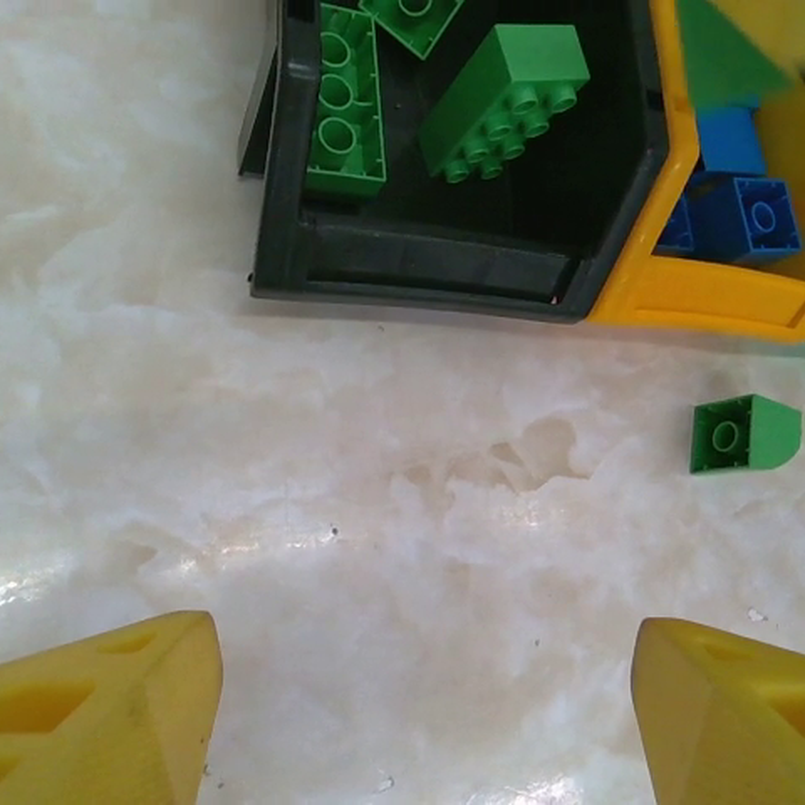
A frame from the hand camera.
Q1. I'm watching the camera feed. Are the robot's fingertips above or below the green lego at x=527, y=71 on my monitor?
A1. below

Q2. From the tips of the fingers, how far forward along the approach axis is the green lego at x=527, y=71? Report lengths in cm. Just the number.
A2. 15.9

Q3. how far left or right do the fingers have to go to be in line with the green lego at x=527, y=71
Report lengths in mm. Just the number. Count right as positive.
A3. +31

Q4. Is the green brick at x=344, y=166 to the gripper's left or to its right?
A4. left

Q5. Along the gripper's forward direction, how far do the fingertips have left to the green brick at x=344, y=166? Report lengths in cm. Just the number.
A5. 16.7

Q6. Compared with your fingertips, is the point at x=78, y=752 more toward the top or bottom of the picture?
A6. bottom

